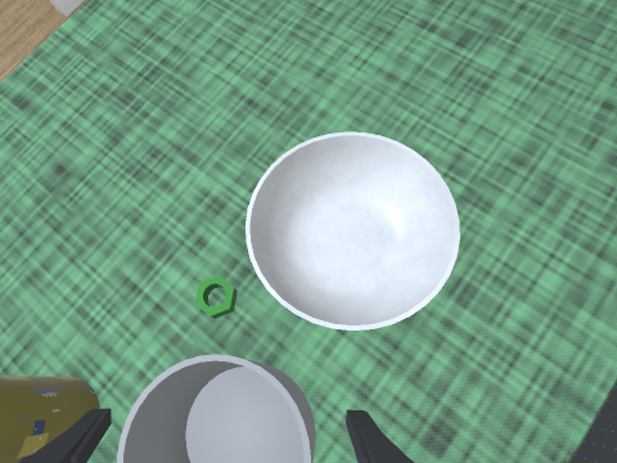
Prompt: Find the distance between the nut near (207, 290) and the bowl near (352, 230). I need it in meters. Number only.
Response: 0.114

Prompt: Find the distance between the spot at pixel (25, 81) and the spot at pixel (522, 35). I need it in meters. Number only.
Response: 0.447

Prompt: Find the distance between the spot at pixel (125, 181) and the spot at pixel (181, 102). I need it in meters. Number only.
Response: 0.087

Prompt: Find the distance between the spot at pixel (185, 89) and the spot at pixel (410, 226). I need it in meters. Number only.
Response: 0.227

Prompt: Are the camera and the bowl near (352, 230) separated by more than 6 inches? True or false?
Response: True

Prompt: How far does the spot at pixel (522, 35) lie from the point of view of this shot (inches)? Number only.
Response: 14.6

